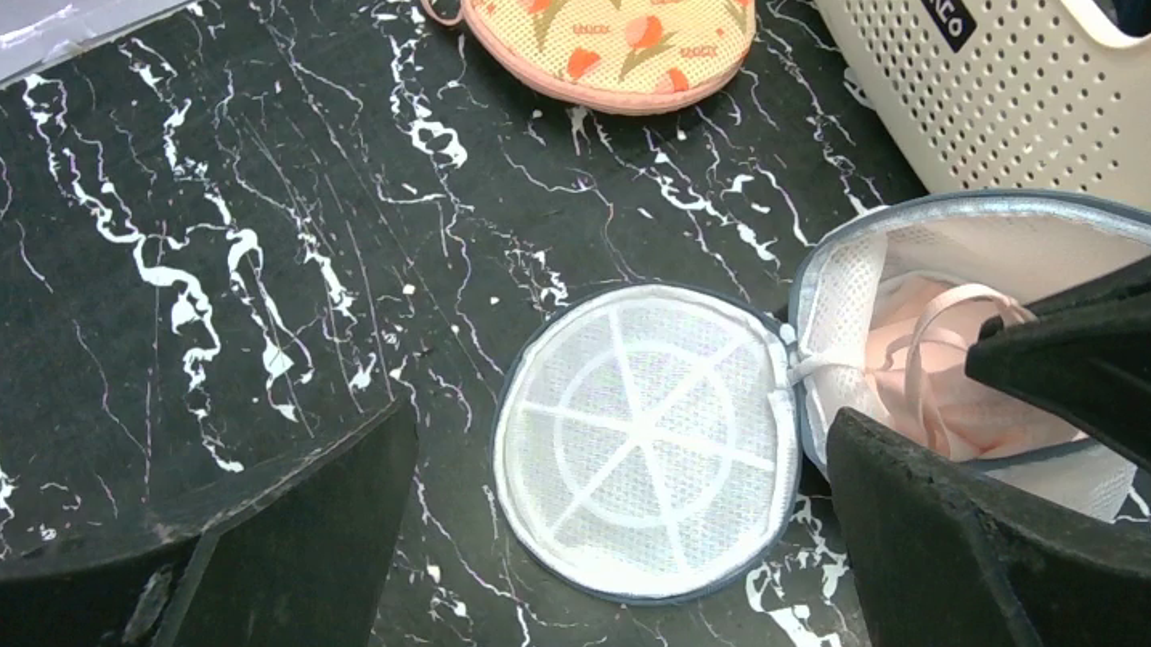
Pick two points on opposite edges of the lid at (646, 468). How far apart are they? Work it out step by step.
Real size: about 15.7 cm
Edges: (646, 284), (646, 601)
Size in pixels = 601 - 284 = 317 px
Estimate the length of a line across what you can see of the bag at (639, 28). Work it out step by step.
Real size: about 16.7 cm
Edges: (471, 28), (753, 28)
Size in pixels = 753 - 471 = 282 px
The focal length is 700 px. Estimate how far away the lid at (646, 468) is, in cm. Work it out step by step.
Depth = focal length * real size / size in pixels = 700 * 15.7 / 317 = 34.7 cm
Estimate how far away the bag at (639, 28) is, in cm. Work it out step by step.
Depth = focal length * real size / size in pixels = 700 * 16.7 / 282 = 41.5 cm
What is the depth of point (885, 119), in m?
0.423
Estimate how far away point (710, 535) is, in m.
0.330
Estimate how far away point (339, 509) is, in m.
0.110
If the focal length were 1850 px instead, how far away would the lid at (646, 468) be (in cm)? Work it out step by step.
Depth = focal length * real size / size in pixels = 1850 * 15.7 / 317 = 91.6 cm
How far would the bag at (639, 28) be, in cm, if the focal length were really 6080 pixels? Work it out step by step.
Depth = focal length * real size / size in pixels = 6080 * 16.7 / 282 = 360.1 cm
